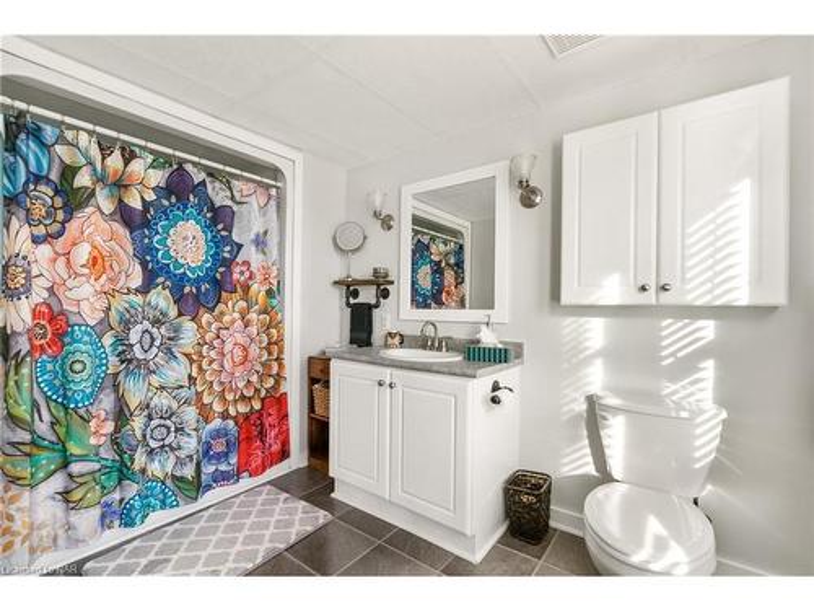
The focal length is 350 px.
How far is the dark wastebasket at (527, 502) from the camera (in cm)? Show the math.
Edge pixels: (529, 470), (525, 542)
Actual span ≈ 34.3 cm
Apparent span = √((529 - 525)² + (542 - 470)²) = 72 px
Depth = focal length · actual span / apparent span = 350 · 34.3 / 72 = 166.7 cm
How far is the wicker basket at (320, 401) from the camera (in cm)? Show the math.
Edge pixels: (320, 382), (320, 416)
Actual span ≈ 23.6 cm
Apparent span = 416 - 382 = 34 px
Depth = focal length · actual span / apparent span = 350 · 23.6 / 34 = 242.9 cm
